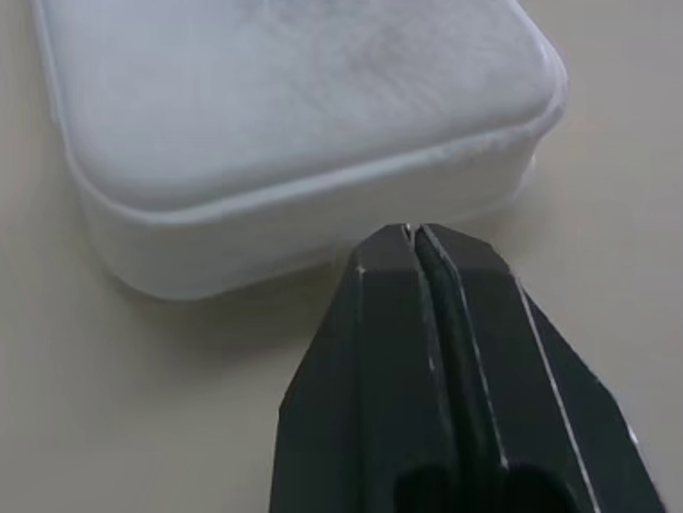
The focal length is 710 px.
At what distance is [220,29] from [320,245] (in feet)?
0.13

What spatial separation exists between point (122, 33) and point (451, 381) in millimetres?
79

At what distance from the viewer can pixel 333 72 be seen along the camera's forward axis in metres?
0.11

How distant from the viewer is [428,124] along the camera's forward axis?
0.345ft

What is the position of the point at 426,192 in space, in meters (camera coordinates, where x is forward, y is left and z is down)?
(0.112, -0.013, -0.010)

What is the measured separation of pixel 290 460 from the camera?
63mm

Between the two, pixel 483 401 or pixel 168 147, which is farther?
pixel 168 147

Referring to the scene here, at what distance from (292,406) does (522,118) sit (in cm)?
6.6

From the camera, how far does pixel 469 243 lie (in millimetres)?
83

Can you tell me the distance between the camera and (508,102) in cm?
11.0

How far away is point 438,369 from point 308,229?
0.157 ft

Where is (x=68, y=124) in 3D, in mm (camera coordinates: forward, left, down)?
(103, 41, -20)

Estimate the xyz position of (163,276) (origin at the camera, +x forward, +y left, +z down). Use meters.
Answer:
(0.107, 0.027, 0.003)

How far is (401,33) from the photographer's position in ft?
0.38

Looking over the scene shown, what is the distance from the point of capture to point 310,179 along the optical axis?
0.10 metres

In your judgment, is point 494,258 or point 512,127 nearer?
point 494,258

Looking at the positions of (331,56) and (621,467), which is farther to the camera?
(331,56)

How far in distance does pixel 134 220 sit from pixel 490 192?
6.0cm

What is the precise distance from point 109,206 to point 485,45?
66 millimetres

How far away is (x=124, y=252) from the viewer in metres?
0.10

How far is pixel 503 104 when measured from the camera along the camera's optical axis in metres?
0.11
